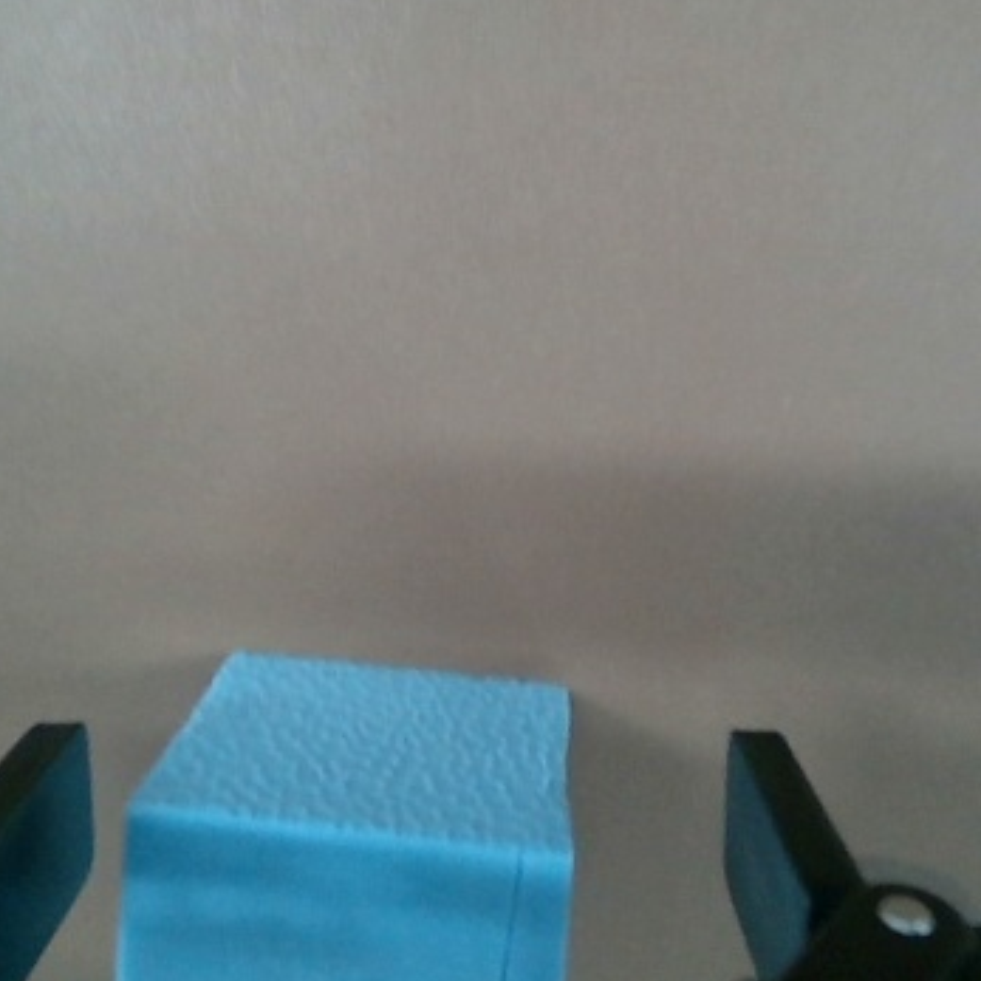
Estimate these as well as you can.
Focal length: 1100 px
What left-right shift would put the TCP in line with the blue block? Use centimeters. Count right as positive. -0.7
